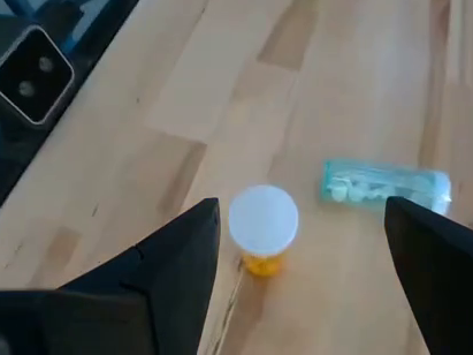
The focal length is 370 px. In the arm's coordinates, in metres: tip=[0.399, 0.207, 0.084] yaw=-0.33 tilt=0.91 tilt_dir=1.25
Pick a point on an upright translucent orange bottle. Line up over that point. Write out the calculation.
Upright translucent orange bottle: pixel (265, 226)
Where the gripper would land: (296, 278)
Error right in the picture ≈ -0.014 m
Error up in the picture ≈ 0.006 m
Picture right, in the arm's axes = (cos(yaw), sin(yaw)) = (cos(-0.33), sin(-0.33)) = (0.946, -0.324)
Picture up, in the arm's axes = (-sin(yaw), cos(yaw)) = (0.324, 0.946)
Move = error right × picture right + error up × picture up = -0.014 × (0.946, -0.324) + 0.006 × (0.324, 0.946) = (-0.011, 0.010) m
New position = tip + move = (0.399, 0.207) + (-0.011, 0.010) = (0.388, 0.217) m
Length of the move = √((-0.011)² + 0.010²) = 0.015 m
Lined up before moving (within 0.02 m)? 0.015 < 0.02, so yes
